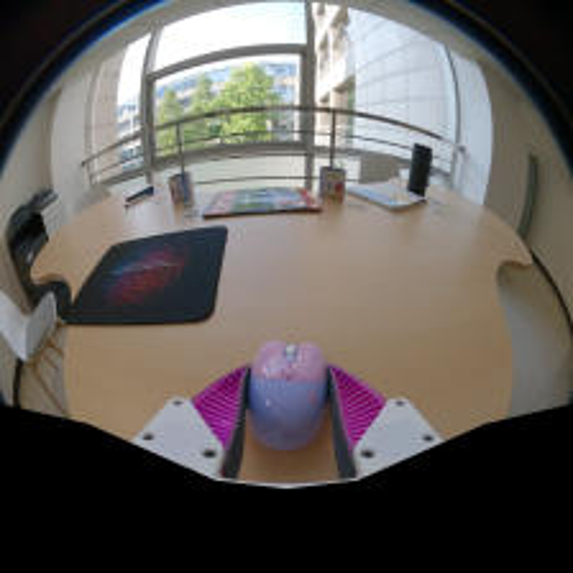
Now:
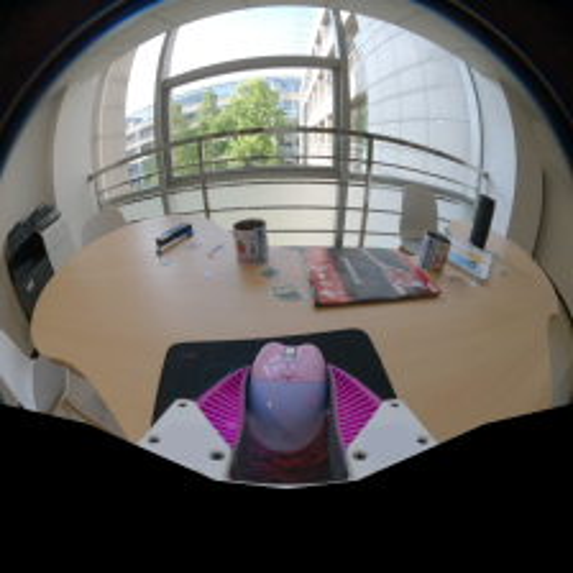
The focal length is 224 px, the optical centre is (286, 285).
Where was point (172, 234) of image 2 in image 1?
[138, 193]
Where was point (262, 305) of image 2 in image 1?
[171, 221]
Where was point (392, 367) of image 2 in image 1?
[234, 245]
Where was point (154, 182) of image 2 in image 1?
[140, 163]
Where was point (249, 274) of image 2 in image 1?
[174, 208]
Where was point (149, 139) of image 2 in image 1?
[136, 125]
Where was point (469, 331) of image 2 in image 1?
[340, 234]
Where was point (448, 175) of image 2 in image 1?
hidden
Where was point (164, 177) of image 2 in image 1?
[149, 158]
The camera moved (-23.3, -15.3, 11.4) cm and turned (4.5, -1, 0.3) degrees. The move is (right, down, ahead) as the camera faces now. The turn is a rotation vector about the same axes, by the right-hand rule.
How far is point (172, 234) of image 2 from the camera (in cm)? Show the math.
In image 1: (138, 193)
Lens distortion: too large to triangulate
Depth by eye ≈ 59.7 cm
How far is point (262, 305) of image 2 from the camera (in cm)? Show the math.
In image 1: (171, 221)
Lens distortion: too large to triangulate
Depth by eye ≈ 38.2 cm
